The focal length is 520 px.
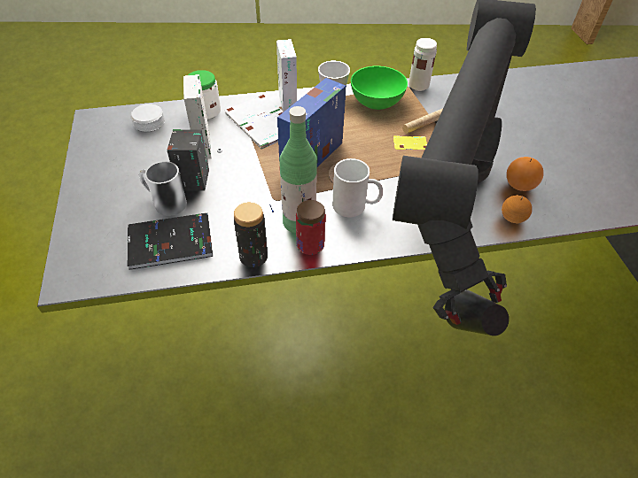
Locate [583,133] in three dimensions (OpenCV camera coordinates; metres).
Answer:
(0.714, -0.286, 1.420)

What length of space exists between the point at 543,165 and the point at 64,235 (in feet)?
3.837

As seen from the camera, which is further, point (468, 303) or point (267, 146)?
point (267, 146)

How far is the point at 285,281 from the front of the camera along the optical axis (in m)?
2.069

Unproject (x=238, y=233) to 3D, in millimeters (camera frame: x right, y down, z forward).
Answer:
(-159, -11, 1021)

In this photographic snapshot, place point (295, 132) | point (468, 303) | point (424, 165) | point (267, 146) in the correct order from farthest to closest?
point (267, 146)
point (295, 132)
point (468, 303)
point (424, 165)

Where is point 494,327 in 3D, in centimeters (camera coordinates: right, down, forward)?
(27.4, 13.7, 81.1)

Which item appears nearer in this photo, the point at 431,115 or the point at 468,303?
the point at 468,303

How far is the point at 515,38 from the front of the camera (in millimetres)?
1060

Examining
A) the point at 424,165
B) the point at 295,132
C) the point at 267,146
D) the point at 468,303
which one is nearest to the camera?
the point at 424,165

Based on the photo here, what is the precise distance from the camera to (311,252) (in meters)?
1.113

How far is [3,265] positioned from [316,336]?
1321 mm

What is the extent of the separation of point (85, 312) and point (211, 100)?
1.054m

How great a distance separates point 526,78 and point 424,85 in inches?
13.26

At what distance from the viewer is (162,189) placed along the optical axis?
113.0 centimetres

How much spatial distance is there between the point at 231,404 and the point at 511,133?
3.988 ft

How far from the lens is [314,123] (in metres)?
1.188

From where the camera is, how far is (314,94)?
3.979ft

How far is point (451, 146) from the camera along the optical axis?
0.829 metres

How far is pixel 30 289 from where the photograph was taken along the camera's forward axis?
202.1 cm

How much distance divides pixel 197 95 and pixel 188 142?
0.375ft

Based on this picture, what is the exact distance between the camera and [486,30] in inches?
40.81
